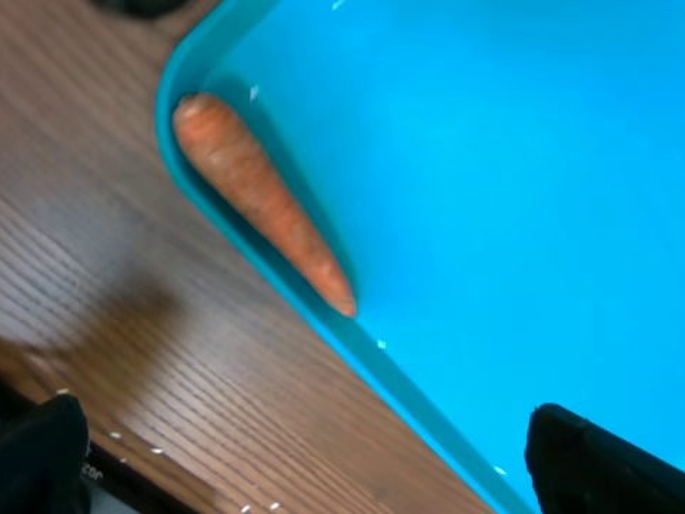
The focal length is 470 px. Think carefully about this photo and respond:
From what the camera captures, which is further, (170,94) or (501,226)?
(501,226)

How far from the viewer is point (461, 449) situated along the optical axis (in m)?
0.29

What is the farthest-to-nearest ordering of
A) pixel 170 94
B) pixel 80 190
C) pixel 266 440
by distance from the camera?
pixel 266 440
pixel 80 190
pixel 170 94

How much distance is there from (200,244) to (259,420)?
0.11 metres

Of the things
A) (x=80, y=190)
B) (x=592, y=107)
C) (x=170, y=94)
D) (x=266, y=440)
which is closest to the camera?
(x=170, y=94)

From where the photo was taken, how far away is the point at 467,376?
0.901 ft

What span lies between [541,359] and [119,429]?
24.7 centimetres

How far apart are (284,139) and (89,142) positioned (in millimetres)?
90

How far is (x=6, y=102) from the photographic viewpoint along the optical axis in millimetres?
194

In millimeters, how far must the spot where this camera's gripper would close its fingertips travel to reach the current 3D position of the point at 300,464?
208

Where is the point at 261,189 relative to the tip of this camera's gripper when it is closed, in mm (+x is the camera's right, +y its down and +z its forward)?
(-27, -63, 104)

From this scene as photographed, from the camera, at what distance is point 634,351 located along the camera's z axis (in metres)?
0.29

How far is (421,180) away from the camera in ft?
0.76

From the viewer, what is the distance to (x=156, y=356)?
0.24 meters

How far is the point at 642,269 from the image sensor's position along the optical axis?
0.27 meters

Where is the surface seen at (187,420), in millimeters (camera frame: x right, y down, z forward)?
(-89, 94, 258)

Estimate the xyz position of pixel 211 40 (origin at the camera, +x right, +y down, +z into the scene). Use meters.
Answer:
(-0.055, -0.090, 0.189)

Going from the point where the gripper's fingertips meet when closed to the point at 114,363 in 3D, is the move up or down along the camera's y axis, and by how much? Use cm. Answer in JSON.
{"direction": "down", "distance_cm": 2.3}

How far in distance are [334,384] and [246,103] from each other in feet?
0.52

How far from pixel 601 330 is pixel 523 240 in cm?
7.9

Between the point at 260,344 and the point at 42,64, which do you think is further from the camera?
the point at 260,344

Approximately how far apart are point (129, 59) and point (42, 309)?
13.2 cm

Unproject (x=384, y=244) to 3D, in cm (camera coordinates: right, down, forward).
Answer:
(2.1, -0.6, 24.0)

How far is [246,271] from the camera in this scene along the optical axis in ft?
0.78

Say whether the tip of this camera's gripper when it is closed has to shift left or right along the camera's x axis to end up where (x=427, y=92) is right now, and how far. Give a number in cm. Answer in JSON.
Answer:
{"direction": "right", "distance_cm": 4.7}

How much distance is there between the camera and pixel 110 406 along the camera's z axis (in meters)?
0.25
